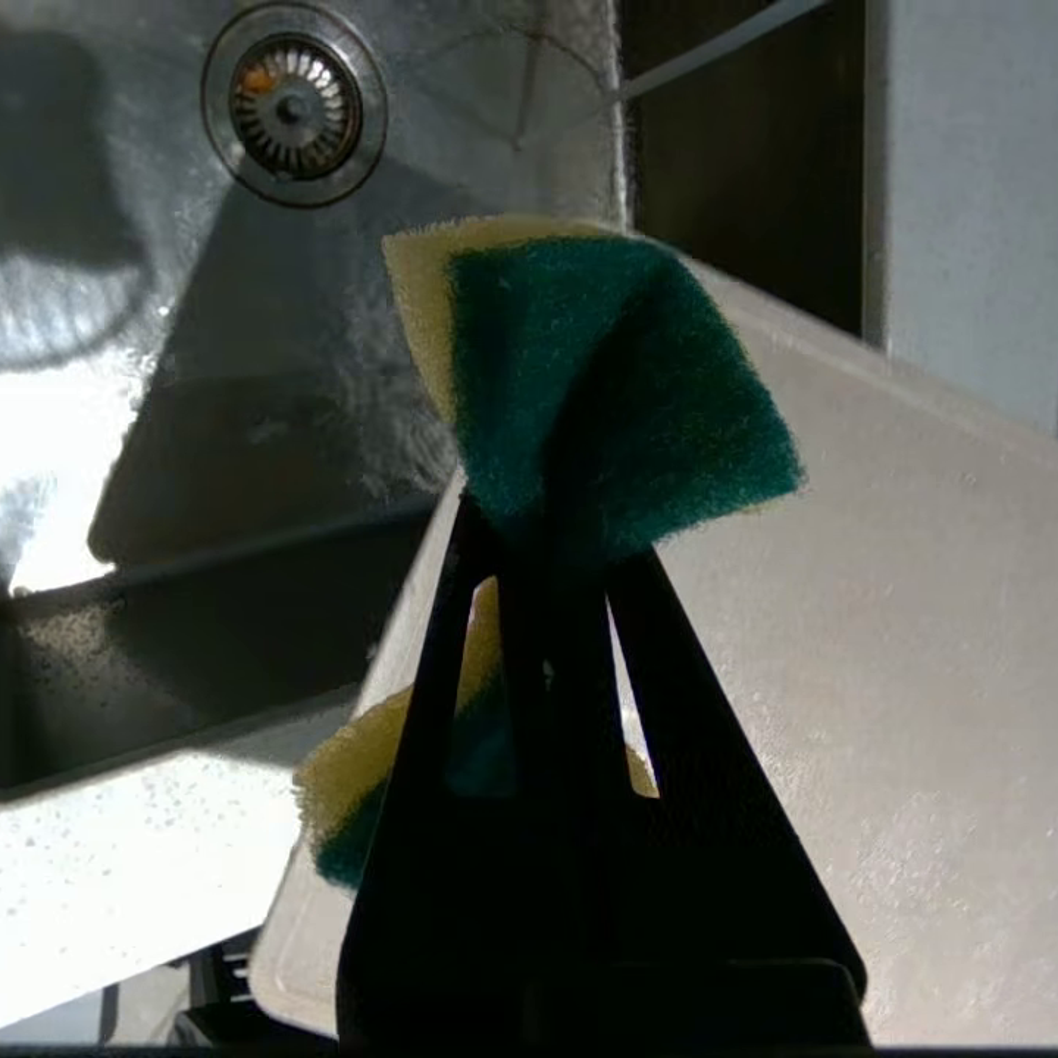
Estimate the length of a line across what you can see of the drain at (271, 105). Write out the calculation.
Real size ≈ 11.3 cm
Endpoints: (204, 105), (385, 105)
Apparent size = 385 - 204 = 181 px
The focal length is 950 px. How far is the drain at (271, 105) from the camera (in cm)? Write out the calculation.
Distance from the camera = focal length * real size / apparent size = 950 * 11.3 / 181 = 59.3 cm
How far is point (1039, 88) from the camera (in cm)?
55.7
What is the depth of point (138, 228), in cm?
55.7
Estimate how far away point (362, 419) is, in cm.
63.8
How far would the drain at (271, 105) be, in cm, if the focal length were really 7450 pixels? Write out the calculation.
Distance from the camera = focal length * real size / apparent size = 7450 * 11.3 / 181 = 465.1 cm
